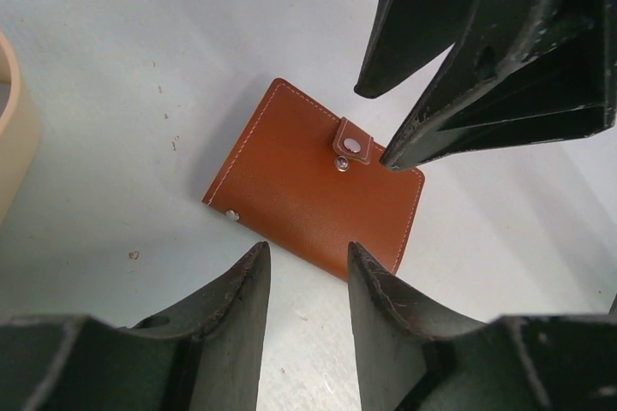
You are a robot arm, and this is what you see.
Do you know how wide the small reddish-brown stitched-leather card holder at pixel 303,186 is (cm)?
10.2 centimetres
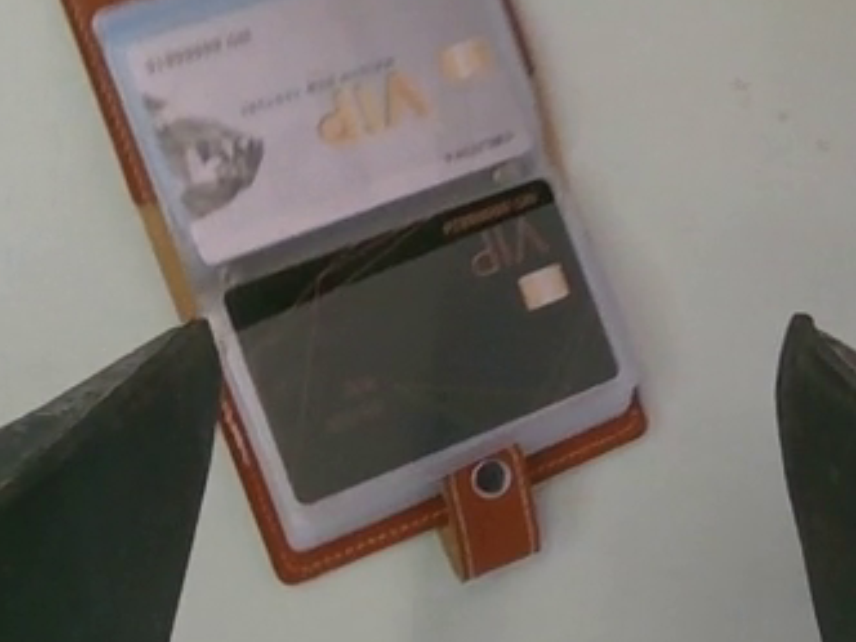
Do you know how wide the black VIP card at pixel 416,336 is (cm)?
5.3 centimetres
